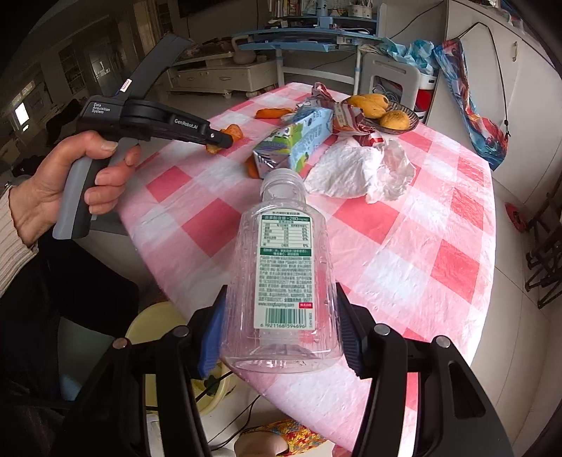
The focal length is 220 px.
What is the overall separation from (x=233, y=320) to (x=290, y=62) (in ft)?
5.682

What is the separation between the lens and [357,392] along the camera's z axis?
11.5 centimetres

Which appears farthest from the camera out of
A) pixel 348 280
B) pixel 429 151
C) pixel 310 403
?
pixel 429 151

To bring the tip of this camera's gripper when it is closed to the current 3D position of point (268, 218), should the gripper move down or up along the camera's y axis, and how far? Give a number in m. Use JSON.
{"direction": "up", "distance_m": 0.046}

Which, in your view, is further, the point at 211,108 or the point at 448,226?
the point at 211,108

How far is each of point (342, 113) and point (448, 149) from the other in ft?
0.752

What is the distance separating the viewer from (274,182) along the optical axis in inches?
6.26

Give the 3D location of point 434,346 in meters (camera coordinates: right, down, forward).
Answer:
(0.060, 0.044, 0.061)

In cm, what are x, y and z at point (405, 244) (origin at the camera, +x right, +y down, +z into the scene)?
(11.9, 0.9, 18.3)

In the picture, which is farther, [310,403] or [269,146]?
[269,146]

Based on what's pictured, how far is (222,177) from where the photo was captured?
0.826 feet

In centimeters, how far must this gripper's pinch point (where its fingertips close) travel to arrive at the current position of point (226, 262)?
7.6

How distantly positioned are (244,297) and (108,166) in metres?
0.180

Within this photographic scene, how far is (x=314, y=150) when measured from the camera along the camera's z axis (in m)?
0.275

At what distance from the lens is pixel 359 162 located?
0.711 feet

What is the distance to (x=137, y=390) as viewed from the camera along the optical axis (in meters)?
0.048

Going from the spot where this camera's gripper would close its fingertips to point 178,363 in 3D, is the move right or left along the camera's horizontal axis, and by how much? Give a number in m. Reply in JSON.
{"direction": "left", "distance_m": 0.035}

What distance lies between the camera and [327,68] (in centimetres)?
113.0

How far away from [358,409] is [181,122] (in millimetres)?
263

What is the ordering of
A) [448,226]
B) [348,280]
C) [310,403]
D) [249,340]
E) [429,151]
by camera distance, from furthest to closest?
[429,151], [448,226], [348,280], [310,403], [249,340]

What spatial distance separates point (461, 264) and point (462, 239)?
35 millimetres

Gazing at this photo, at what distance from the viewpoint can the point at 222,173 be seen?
0.842ft

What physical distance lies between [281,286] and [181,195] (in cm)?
19.9

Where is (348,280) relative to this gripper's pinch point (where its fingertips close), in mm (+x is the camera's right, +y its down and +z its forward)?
(54, 0, 39)

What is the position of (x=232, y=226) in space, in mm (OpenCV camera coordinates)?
(-48, -9, 208)

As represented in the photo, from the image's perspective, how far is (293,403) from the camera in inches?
4.55

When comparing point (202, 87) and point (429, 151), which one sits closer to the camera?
point (429, 151)
